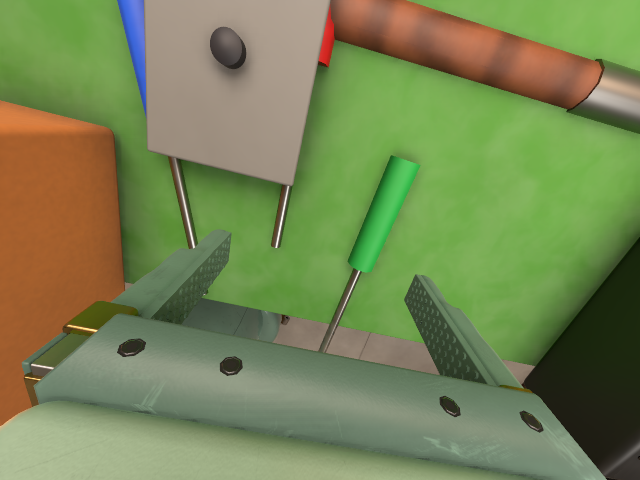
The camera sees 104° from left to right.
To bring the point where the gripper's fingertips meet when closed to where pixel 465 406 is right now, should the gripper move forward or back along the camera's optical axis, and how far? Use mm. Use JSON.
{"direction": "back", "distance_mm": 93}

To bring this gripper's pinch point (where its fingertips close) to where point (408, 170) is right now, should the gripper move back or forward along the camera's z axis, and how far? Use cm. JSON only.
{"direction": "forward", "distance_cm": 5.9}

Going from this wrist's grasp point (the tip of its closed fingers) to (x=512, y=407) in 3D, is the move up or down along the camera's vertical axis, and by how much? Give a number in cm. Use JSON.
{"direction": "down", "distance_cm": 2.5}

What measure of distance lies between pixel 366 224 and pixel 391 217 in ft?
0.078

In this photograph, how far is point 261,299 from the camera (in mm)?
281

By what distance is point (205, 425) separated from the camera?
4.4cm

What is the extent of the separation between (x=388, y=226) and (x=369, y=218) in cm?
1.9

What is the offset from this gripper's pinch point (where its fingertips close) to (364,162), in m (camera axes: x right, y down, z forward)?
(0.038, -0.085, 0.071)

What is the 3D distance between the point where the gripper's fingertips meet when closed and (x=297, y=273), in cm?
12.0

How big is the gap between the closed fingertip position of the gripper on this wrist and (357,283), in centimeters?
12.9

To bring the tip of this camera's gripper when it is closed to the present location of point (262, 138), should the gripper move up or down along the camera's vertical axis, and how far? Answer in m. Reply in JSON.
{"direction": "up", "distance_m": 0.093}

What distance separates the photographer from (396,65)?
0.637 feet

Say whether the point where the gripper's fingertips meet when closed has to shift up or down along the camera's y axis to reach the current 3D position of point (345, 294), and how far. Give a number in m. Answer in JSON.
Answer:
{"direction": "down", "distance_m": 0.042}

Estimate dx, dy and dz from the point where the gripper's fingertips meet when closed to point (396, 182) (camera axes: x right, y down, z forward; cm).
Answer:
(6.4, -6.6, 6.3)

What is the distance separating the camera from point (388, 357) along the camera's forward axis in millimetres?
1336

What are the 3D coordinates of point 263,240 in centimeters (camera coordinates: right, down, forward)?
(-5.7, 0.1, 25.3)

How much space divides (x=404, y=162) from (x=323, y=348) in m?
0.226

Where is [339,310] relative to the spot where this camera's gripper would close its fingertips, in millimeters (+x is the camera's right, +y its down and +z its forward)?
(20, 62, 128)

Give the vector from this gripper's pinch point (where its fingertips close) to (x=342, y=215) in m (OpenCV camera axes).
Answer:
(0.020, -0.040, 0.090)

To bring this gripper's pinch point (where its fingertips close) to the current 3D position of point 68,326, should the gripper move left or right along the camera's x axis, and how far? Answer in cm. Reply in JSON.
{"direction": "left", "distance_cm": 6.5}
